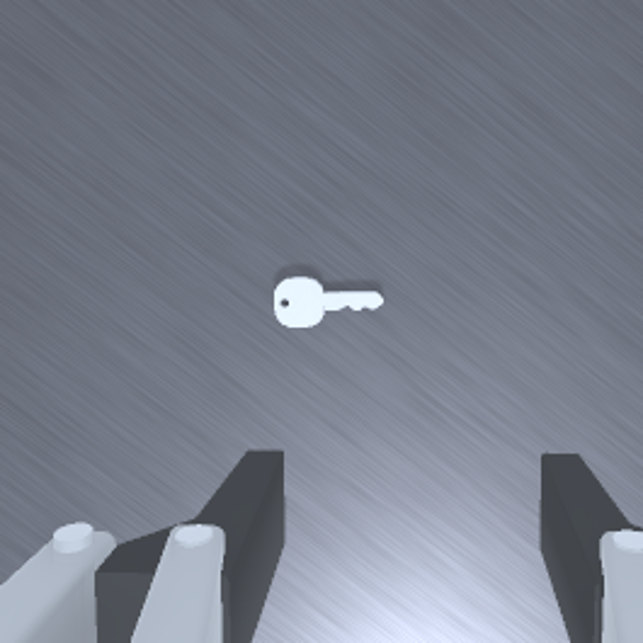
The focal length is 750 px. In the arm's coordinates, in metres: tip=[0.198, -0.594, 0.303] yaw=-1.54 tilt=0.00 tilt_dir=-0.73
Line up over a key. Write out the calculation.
Key: at (316, 302)
Where the gripper would land: (412, 284)
Error right in the picture ~ -0.043 m
Error up in the picture ~ -0.008 m
Picture right, in the arm's axes = (cos(yaw), sin(yaw)) = (cos(-1.54), sin(-1.54)) = (0.031, -1.000)
Picture up, in the arm's axes = (-sin(yaw), cos(yaw)) = (1.000, 0.031)
Move = error right * picture right + error up * picture up = -0.043 * (0.031, -1.000) + (-0.008) * (1.000, 0.031) = (-0.009, 0.043) m
Target = tip + move = (0.198, -0.594) + (-0.009, 0.043) = (0.189, -0.551) m
Length of the move = sqrt((-0.009)**2 + 0.043**2) = 0.044 m
Lined up before moving (within 0.02 m)? 0.044 >= 0.02, so no
